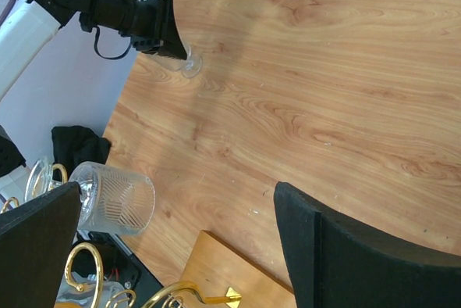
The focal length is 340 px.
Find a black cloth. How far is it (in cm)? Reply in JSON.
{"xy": [79, 146], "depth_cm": 86.6}
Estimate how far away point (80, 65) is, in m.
0.862
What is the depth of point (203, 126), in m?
0.660
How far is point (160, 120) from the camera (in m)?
0.755
